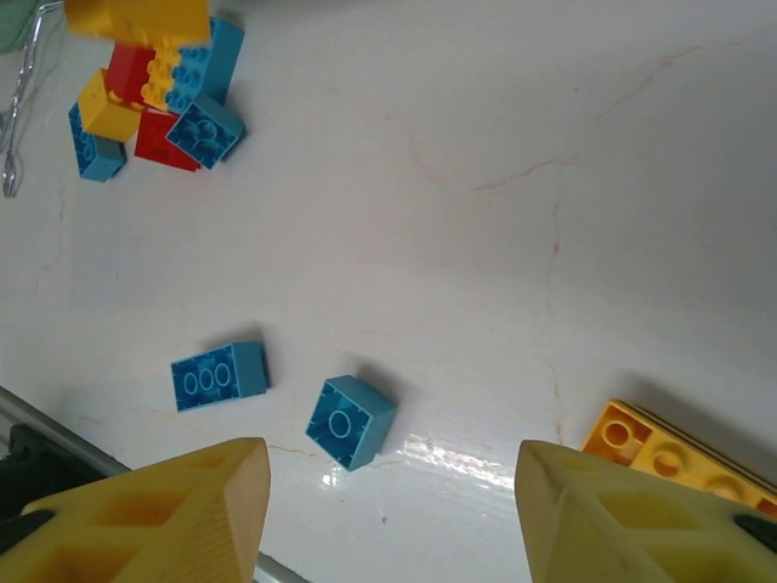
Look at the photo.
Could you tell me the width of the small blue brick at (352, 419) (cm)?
Probably around 3.6 centimetres.
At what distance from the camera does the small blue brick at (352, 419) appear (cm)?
It's 22.1 centimetres away.
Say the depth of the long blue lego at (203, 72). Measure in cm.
Roughly 29.5 centimetres.
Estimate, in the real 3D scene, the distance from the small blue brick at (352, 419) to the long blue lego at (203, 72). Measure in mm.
Around 231 millimetres, point to point.
